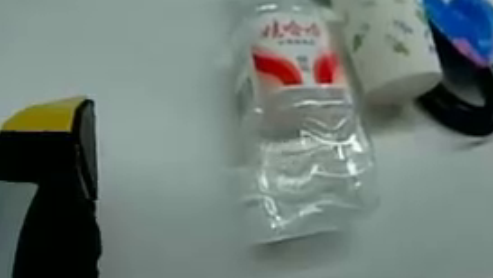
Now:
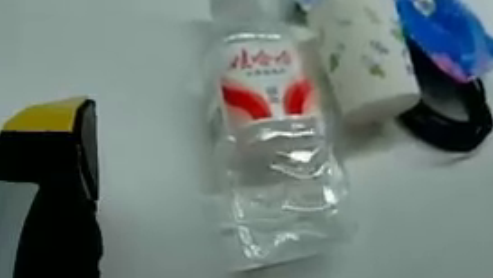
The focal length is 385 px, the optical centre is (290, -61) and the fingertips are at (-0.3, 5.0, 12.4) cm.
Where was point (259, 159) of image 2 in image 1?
[287, 128]
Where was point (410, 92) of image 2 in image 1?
[432, 71]
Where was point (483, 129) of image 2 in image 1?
out of view
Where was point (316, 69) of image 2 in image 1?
[341, 48]
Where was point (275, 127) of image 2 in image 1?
[305, 94]
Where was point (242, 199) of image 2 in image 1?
[268, 168]
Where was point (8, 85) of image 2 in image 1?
[28, 61]
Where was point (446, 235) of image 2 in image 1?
[463, 217]
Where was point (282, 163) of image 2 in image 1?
[312, 129]
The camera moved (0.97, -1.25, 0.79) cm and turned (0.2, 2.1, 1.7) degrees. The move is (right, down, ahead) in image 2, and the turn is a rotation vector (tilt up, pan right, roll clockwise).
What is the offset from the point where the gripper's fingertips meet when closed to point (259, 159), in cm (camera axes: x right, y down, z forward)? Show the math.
In image 1: (287, 128)
Lens distortion: too large to triangulate
Depth by eye ≈ 14.8 cm
Right of the camera ≈ -1.3 cm
Down from the camera ≈ 9.6 cm
Offset = (right, down, depth) − fingertips = (-1.3, 9.6, 14.8) − (-0.3, 5.0, 12.4) = (-1.0, 4.6, 2.4) cm
Between the fingers? no
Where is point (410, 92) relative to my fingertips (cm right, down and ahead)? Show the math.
In image 1: (432, 71)
Lens distortion: too large to triangulate
Depth by eye ≈ 21.2 cm
Right of the camera ≈ 7.3 cm
Down from the camera ≈ 9.3 cm
Offset = (right, down, depth) − fingertips = (7.3, 9.3, 21.2) − (-0.3, 5.0, 12.4) = (7.6, 4.3, 8.8) cm
Between the fingers? no
